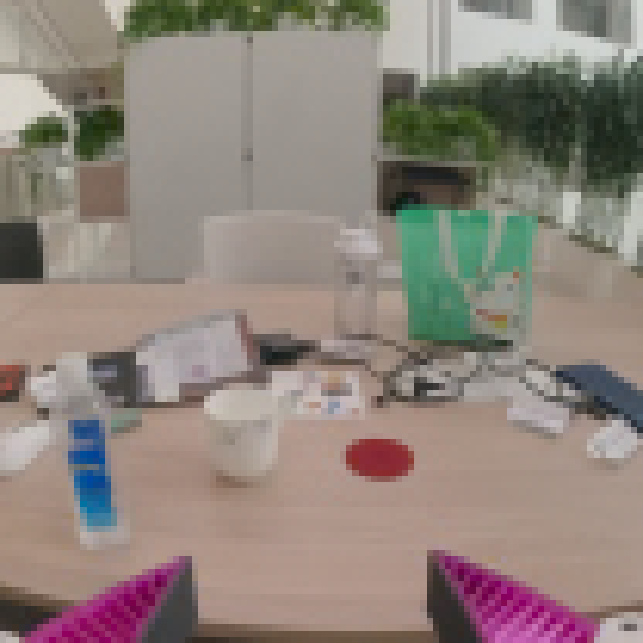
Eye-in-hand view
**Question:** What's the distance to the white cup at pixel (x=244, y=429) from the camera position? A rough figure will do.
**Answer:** 59 centimetres

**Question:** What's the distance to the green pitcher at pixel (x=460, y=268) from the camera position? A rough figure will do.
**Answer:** 100 centimetres

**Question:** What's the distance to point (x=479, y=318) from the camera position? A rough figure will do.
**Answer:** 102 centimetres

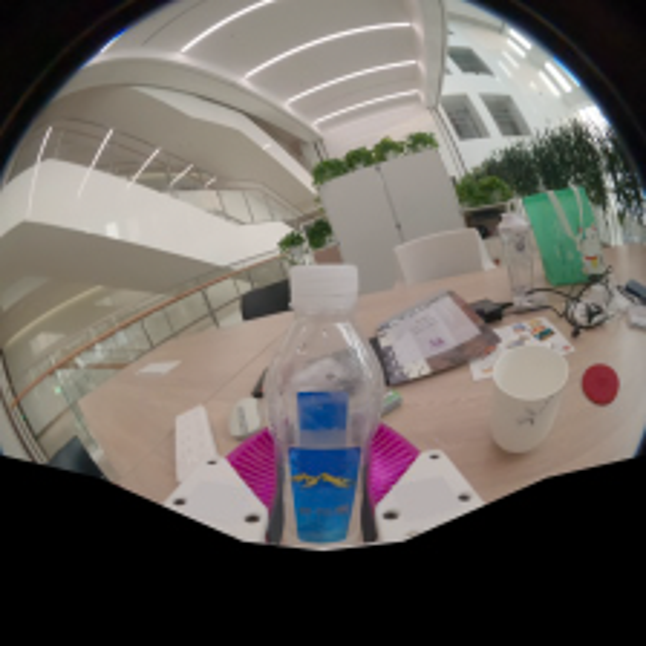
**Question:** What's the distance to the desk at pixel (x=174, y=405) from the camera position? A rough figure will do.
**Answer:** 59 centimetres

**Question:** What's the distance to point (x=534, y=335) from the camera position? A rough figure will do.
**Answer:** 34 centimetres

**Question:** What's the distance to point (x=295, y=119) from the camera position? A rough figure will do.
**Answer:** 483 centimetres

